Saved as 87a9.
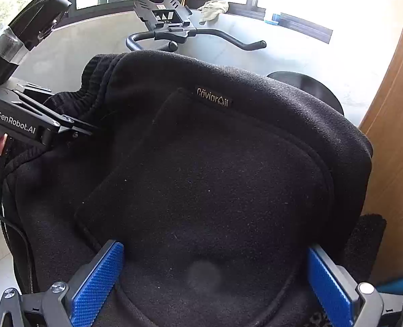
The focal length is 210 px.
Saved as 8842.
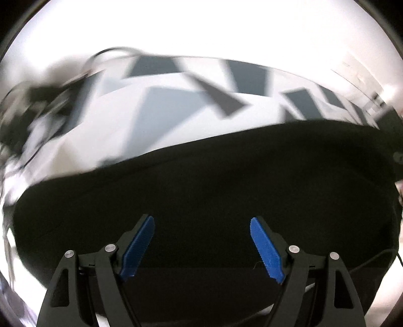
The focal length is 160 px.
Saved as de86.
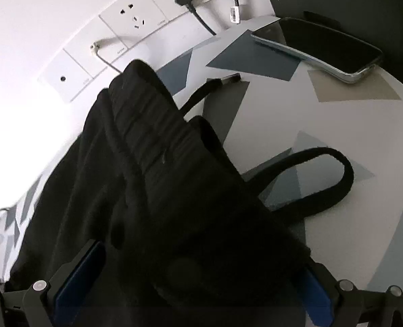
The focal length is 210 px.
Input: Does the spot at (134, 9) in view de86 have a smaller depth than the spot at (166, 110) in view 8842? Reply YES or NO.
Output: NO.
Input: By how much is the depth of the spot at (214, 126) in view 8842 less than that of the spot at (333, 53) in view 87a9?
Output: 41.0 cm.
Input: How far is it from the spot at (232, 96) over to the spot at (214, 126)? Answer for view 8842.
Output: 5.1 cm.
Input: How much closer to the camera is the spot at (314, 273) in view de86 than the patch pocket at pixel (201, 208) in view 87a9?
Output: 5.0 cm.
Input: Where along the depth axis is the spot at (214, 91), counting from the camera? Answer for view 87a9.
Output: 12.4 cm.
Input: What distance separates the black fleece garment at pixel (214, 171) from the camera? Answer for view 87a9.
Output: 12.0 cm.
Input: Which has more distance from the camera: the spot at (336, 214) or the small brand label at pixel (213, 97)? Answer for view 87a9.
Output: The small brand label at pixel (213, 97).
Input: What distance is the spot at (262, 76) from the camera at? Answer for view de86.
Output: 18.4 cm.
